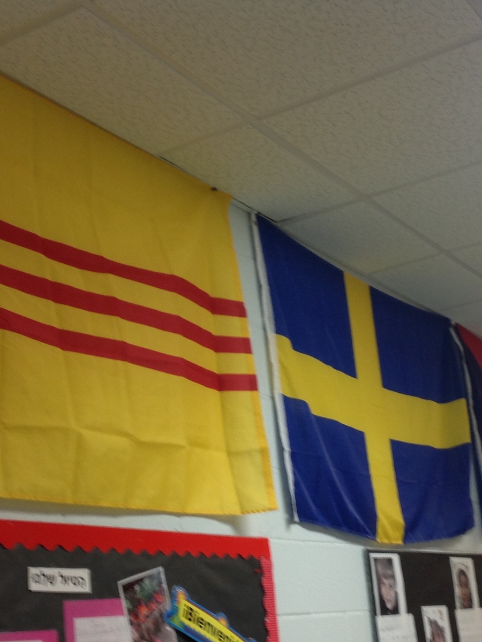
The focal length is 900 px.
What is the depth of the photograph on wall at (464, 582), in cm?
364.6
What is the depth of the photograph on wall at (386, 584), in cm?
314.8
